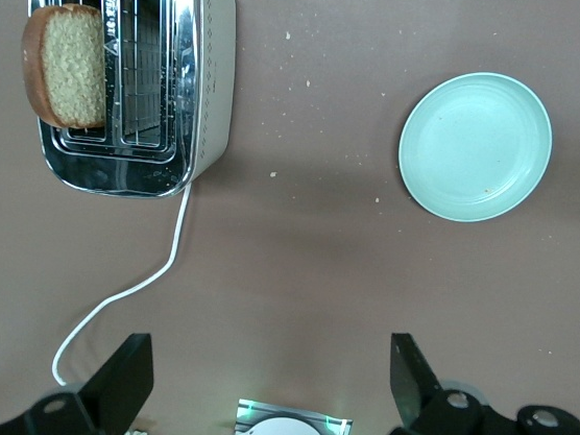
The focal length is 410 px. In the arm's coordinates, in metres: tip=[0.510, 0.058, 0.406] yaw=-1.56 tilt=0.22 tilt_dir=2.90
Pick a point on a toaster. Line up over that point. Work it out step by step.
Toaster: at (166, 4)
Spot straight below the gripper: (307, 145)
Gap right in the image ≈ -0.113 m
Gap up in the image ≈ 0.160 m
Image right, in the arm's axes = (cos(yaw), sin(yaw)) = (cos(-1.56), sin(-1.56)) = (0.011, -1.000)
Image up, in the arm's axes = (-sin(yaw), cos(yaw)) = (1.000, 0.011)
Move = gap right × image right + gap up × image up = -0.113 × (0.011, -1.000) + 0.160 × (1.000, 0.011) = (0.159, 0.115) m
Target = tip + move = (0.510, 0.058) + (0.159, 0.115) = (0.669, 0.173) m
Distance to move = √(0.159² + 0.115²) = 0.196 m
Lined up already (within 0.02 m)? 0.196 ≥ 0.02, so no
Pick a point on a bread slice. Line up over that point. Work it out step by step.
Bread slice: at (62, 39)
Spot straight below the gripper: (307, 145)
Gap right in the image ≈ -0.195 m
Gap up in the image ≈ 0.132 m
Image right, in the arm's axes = (cos(yaw), sin(yaw)) = (cos(-1.56), sin(-1.56)) = (0.011, -1.000)
Image up, in the arm's axes = (-sin(yaw), cos(yaw)) = (1.000, 0.011)
Move = gap right × image right + gap up × image up = -0.195 × (0.011, -1.000) + 0.132 × (1.000, 0.011) = (0.130, 0.196) m
Target = tip + move = (0.510, 0.058) + (0.130, 0.196) = (0.640, 0.254) m
Distance to move = √(0.130² + 0.196²) = 0.235 m
Lined up already (within 0.02 m)? 0.235 ≥ 0.02, so no
